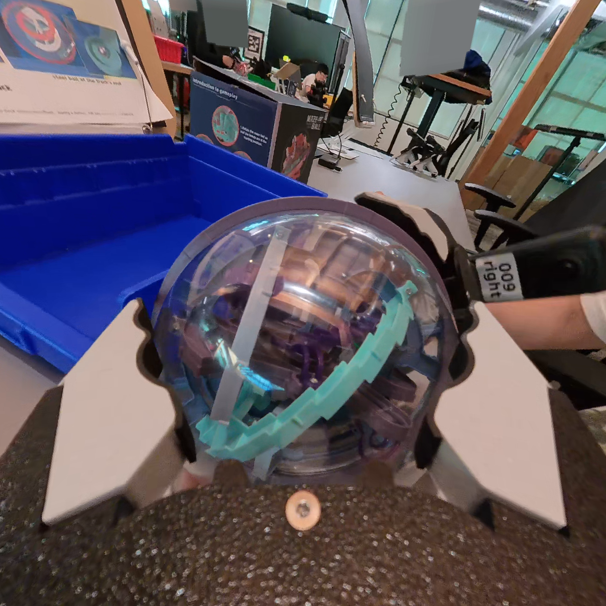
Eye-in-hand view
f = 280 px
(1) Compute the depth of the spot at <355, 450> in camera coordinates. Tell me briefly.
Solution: The camera is 119 millimeters from the spot at <355, 450>.
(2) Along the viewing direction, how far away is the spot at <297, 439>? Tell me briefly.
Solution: The spot at <297, 439> sits about 116 millimeters away.
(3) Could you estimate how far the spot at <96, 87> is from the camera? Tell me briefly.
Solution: It's roughly 305 millimeters from the lens.
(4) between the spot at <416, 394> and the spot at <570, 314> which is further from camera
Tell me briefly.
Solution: That would be the spot at <570, 314>.
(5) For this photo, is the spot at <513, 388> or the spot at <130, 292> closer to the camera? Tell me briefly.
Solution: Pretty sure it's the spot at <513, 388>.
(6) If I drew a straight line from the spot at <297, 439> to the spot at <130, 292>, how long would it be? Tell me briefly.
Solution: Estimated: 102 millimeters.
